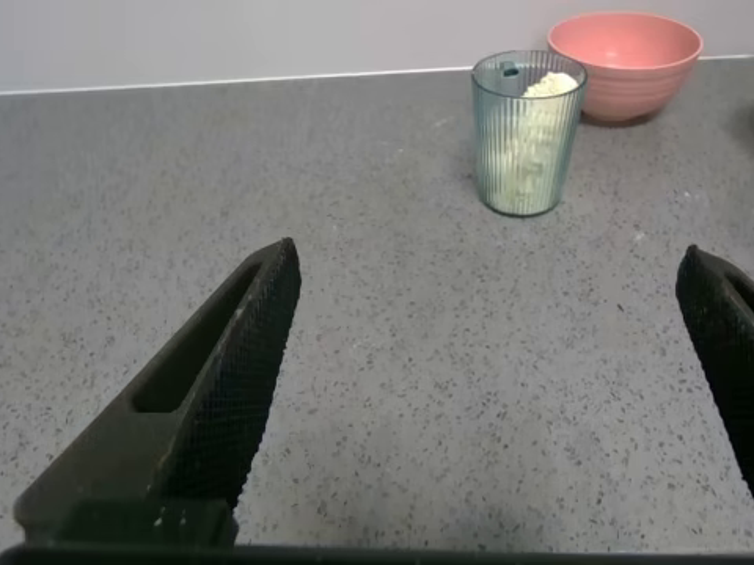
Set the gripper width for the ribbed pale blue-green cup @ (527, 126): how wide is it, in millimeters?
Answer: It's about 74 mm across.
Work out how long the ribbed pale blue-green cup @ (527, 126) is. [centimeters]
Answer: It's 12.9 cm long.
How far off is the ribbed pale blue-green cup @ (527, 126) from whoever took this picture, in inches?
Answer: I'd say 14.2 in.
